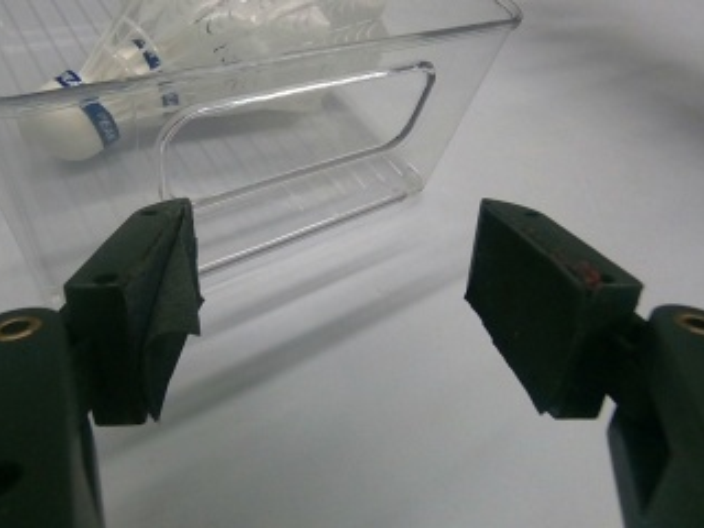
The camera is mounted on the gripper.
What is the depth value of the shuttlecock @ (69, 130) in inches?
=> approx. 3.4 inches
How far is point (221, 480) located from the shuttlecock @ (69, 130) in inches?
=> approx. 3.7 inches
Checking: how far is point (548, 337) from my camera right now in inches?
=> approx. 3.4 inches
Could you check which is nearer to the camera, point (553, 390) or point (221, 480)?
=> point (553, 390)
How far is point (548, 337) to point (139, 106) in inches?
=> approx. 3.5 inches
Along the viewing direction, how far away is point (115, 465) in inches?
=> approx. 4.7 inches
